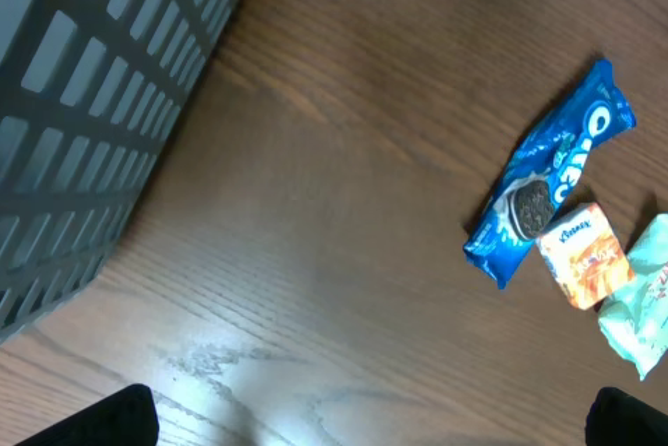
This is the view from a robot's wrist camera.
### By how much, and which way, is the packet seen at x=594, y=115 off to the side of the gripper?
17.1 cm to the right

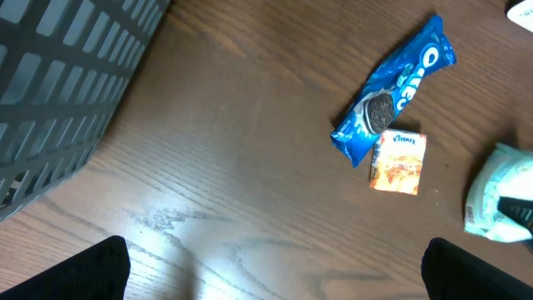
### By how much, and which way, is the packet seen at x=425, y=54 off to the side of the gripper?
16.7 cm to the right

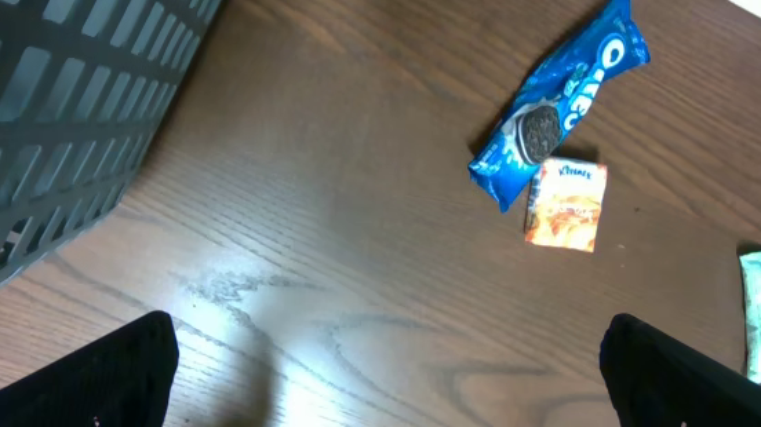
### By how much, and which way, is the packet seen at x=605, y=50 off to the side of the gripper?
16.7 cm to the right

